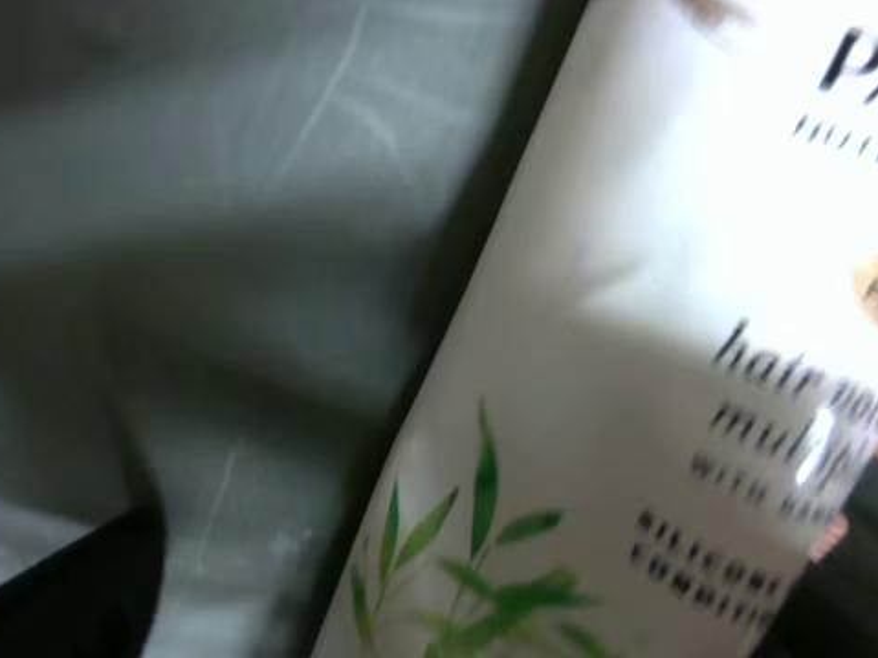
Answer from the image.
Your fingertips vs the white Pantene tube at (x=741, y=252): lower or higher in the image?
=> In the image, the fingertips appear lower than the white Pantene tube at (x=741, y=252).
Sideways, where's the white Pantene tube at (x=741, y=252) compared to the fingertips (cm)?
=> The left/right gap between the gripper fingers and the white Pantene tube measures 3.2 cm to the right.
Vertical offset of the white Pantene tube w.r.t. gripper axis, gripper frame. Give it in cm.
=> For the arm to point straight at the white Pantene tube, its up/down shift in the gripper's own frame is 5.4 cm up.
